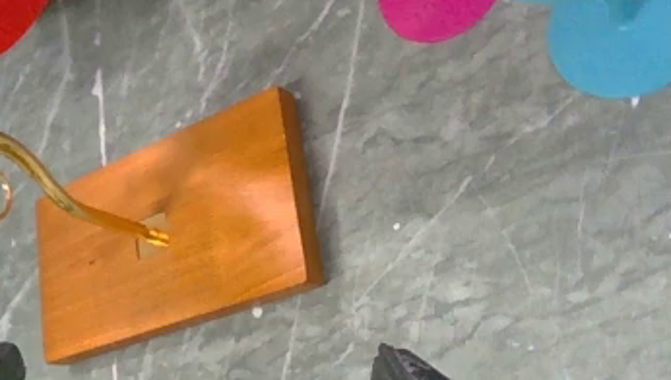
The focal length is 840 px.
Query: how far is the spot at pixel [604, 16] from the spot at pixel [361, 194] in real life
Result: around 14.7 cm
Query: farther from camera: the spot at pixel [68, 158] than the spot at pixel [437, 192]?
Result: yes
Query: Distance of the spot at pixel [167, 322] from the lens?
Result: around 49.2 cm
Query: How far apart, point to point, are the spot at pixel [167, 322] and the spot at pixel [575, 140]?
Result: around 24.7 cm
